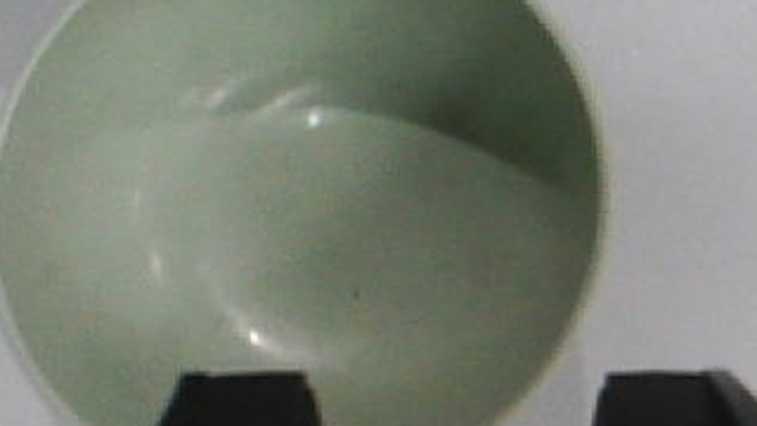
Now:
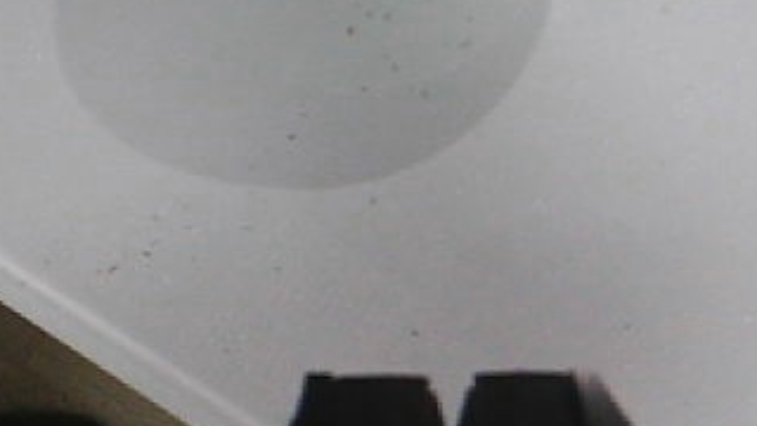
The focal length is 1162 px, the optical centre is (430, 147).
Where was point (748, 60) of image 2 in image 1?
out of view
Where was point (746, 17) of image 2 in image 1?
out of view
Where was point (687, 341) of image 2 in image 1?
out of view
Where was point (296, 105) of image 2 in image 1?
out of view
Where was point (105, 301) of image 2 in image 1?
out of view
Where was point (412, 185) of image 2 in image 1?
out of view
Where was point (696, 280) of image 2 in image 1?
out of view
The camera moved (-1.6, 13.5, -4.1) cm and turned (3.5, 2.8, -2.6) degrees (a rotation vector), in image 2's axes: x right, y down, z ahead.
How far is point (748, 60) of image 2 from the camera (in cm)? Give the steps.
In image 1: out of view, so can't triangulate
Estimated depth ≈ 31.8 cm
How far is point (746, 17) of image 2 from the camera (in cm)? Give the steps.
In image 1: out of view, so can't triangulate
Estimated depth ≈ 32.1 cm
